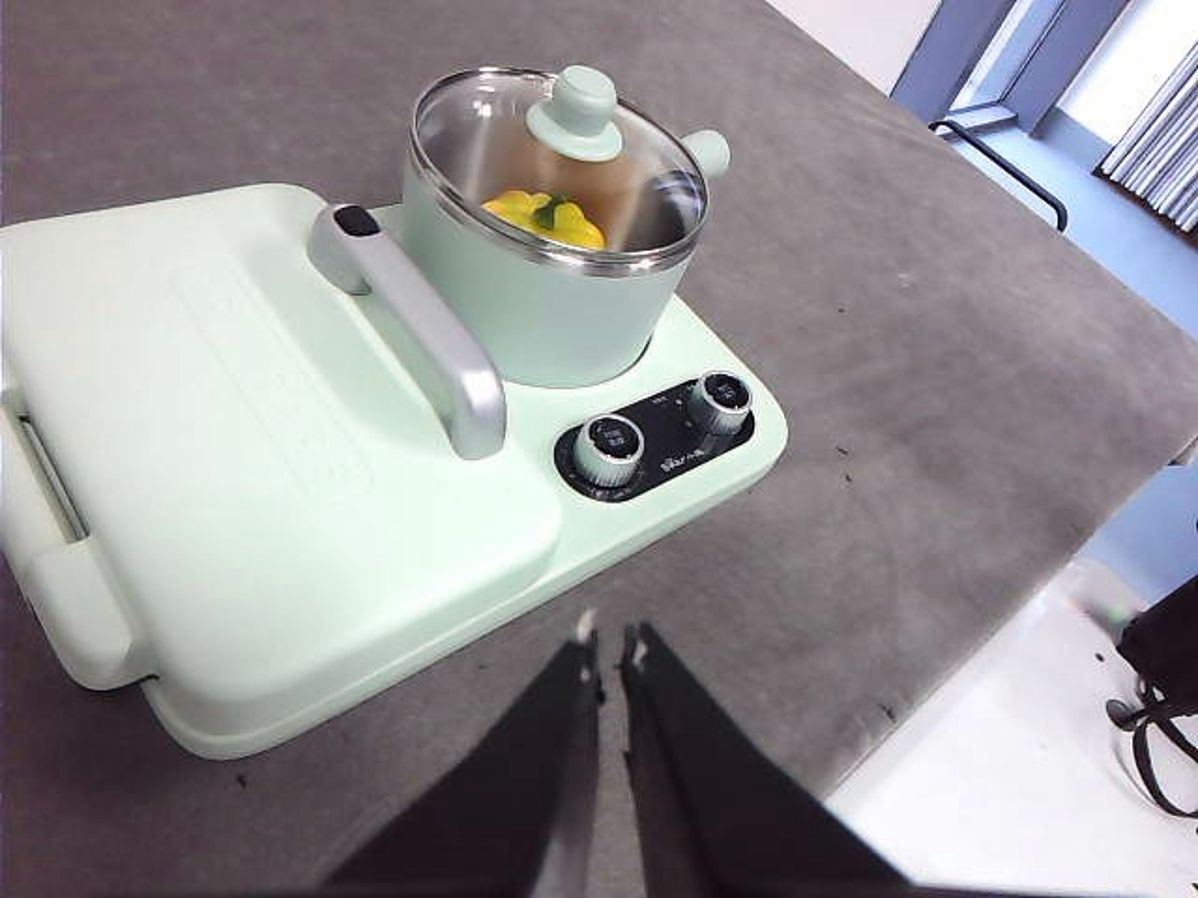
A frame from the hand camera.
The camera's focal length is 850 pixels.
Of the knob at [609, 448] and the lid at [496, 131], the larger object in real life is the lid.
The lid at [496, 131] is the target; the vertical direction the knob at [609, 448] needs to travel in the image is up.
